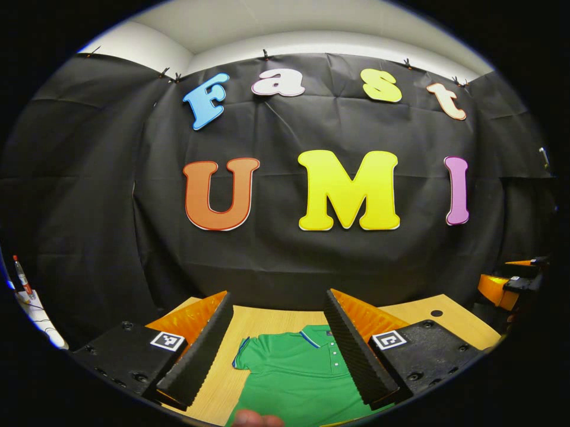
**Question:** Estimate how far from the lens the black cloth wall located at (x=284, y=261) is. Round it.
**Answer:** 60 centimeters

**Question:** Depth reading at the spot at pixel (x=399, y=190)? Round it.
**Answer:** 55 centimeters

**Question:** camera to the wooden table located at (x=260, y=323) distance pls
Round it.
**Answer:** 49 centimeters

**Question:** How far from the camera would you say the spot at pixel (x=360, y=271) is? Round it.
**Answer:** 57 centimeters

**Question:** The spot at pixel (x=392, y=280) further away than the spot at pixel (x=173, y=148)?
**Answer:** no

